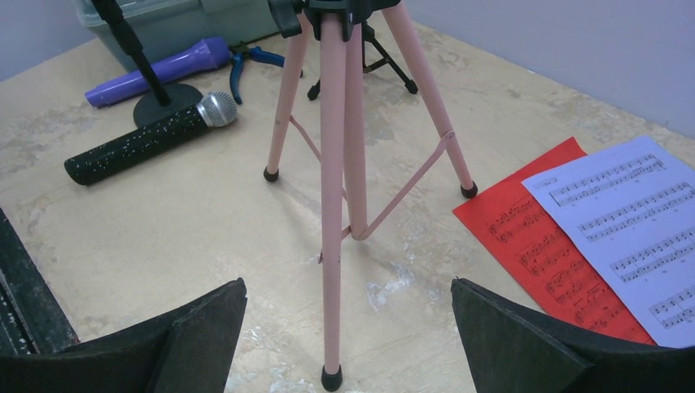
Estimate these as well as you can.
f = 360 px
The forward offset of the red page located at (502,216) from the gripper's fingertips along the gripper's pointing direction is 8.6 in.
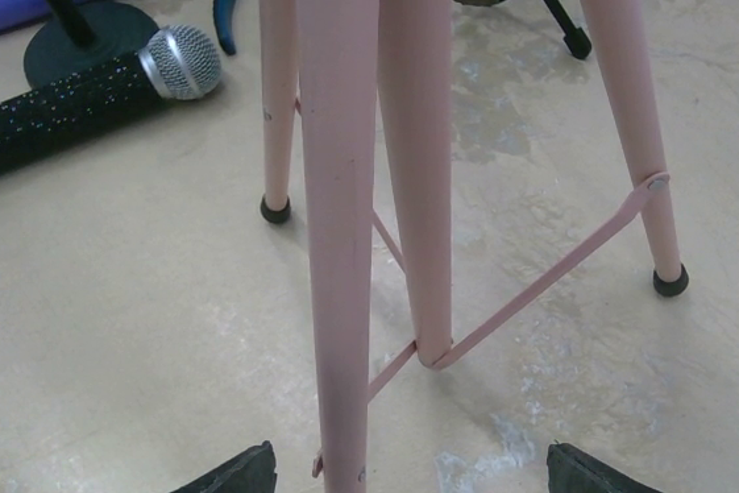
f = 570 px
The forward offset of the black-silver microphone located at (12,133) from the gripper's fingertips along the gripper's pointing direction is 11.7 in.
